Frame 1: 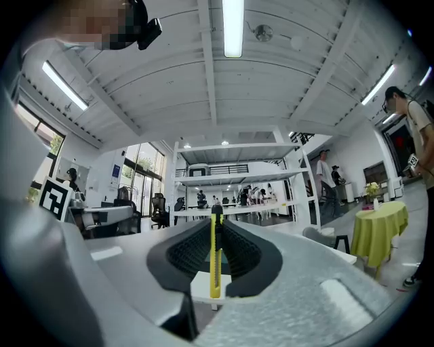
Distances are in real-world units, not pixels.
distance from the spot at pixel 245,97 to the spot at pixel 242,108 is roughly 0.27 metres
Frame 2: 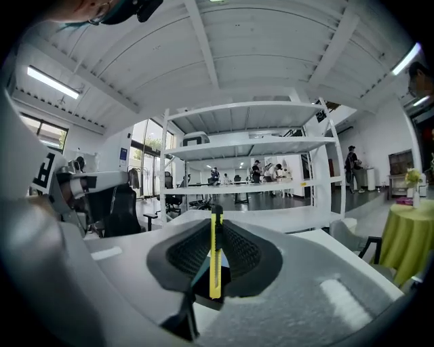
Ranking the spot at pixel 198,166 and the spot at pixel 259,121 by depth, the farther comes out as the spot at pixel 198,166.
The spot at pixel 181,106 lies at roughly 1.73 metres from the camera.
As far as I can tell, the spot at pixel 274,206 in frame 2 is 2.46 metres from the camera.
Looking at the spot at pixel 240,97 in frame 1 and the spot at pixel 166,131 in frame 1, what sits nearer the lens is the spot at pixel 240,97 in frame 1.
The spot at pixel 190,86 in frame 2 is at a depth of 1.56 metres.
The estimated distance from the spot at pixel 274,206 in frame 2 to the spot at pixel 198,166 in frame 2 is 5.20 metres.
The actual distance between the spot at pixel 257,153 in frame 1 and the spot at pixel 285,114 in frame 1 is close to 1.43 metres.
